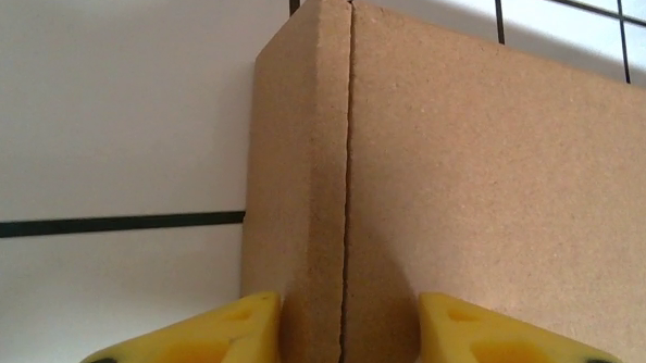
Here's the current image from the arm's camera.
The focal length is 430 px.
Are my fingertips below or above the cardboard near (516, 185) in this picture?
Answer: below
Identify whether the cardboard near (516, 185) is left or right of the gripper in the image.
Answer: right
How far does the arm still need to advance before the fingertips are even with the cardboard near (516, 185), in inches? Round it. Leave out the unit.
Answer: 1
